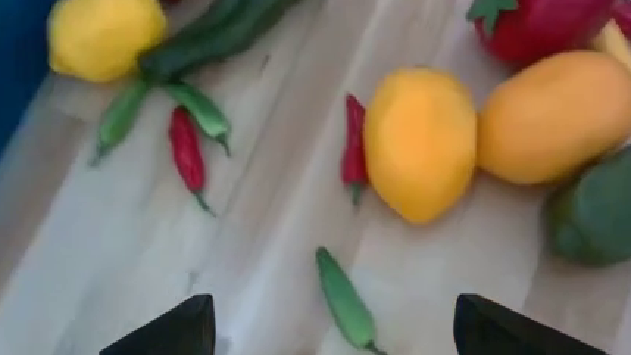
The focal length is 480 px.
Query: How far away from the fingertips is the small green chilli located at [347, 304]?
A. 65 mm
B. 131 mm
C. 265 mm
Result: B
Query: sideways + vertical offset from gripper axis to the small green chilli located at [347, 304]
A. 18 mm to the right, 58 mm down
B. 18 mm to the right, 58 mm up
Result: A
